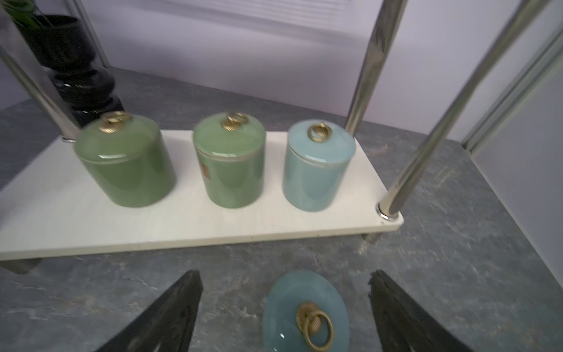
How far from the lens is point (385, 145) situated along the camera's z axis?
516 millimetres

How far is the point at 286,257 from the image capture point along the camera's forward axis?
0.28 m

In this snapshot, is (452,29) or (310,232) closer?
(310,232)

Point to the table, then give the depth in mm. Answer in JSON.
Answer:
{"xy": [235, 287], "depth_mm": 250}

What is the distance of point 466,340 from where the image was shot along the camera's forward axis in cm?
24.1

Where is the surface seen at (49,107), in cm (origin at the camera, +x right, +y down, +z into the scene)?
(-30.9, -7.8, 26.0)

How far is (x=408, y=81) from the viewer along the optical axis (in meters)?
0.52

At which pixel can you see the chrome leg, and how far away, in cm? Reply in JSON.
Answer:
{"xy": [443, 133], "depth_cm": 18.6}

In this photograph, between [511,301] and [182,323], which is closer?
[182,323]

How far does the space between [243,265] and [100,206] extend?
7.27 inches

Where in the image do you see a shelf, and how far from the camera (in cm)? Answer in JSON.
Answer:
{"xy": [273, 218], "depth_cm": 25.1}

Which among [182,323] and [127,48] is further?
[127,48]

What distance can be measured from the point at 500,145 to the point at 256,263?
657mm

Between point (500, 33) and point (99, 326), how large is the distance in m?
0.43

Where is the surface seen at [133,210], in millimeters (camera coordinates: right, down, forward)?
(-179, 44, 235)

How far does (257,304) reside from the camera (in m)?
0.24

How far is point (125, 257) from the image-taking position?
0.850 feet

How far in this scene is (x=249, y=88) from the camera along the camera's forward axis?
23.97 inches

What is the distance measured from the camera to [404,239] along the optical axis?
329 millimetres

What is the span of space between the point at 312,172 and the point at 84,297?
29.3 cm

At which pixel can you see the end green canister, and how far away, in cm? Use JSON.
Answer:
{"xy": [125, 170], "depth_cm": 20.0}
